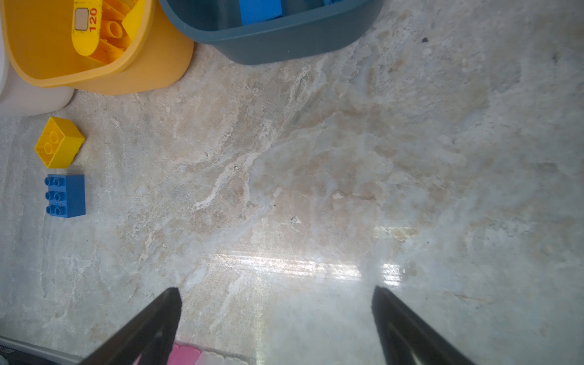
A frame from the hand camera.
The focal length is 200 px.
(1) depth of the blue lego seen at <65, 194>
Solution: 0.241 metres
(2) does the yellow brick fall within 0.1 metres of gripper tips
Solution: nope
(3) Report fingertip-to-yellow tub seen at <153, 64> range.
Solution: 0.189 metres
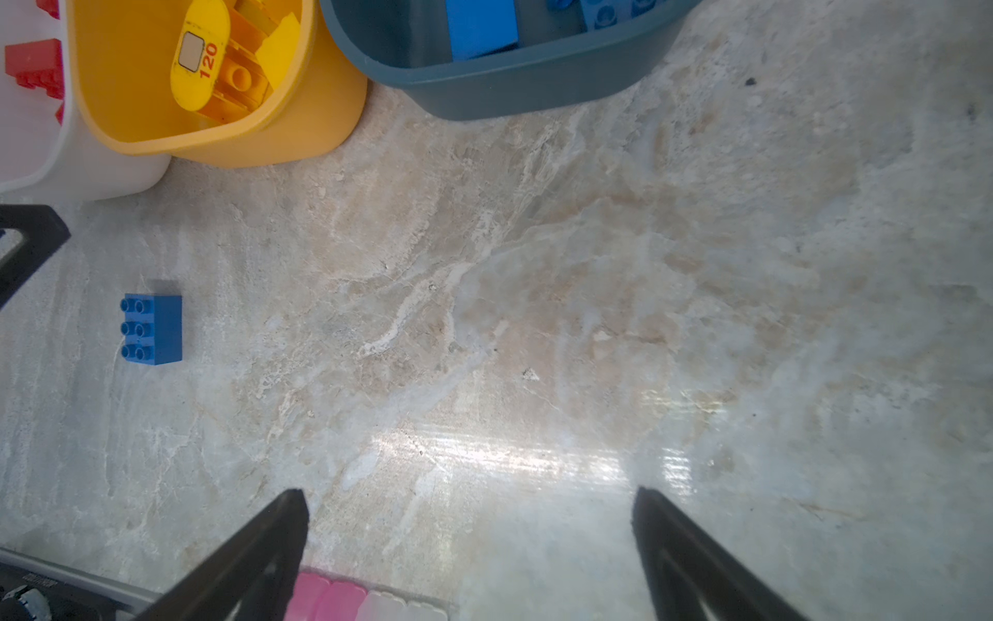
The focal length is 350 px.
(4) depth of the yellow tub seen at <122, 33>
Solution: 0.211 metres
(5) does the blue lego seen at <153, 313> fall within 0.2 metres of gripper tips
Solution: nope
